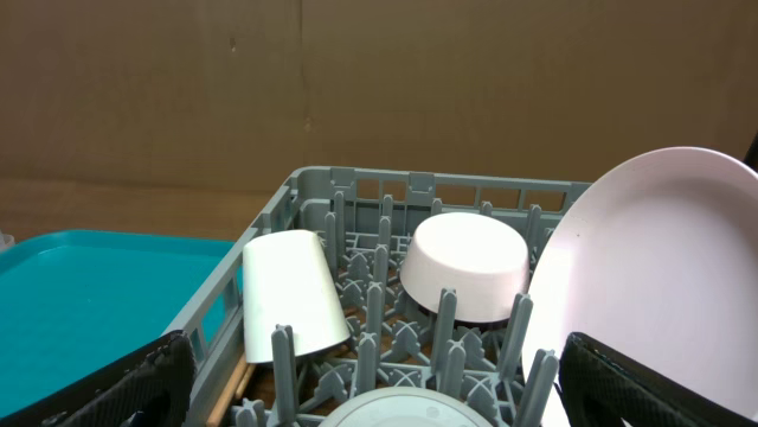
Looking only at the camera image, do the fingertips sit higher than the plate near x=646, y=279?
no
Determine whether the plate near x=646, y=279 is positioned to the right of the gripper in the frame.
yes
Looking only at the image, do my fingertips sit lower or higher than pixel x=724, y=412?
higher
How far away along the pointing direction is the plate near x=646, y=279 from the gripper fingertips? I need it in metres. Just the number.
0.135
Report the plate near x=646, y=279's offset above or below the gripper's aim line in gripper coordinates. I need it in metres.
down by 0.071
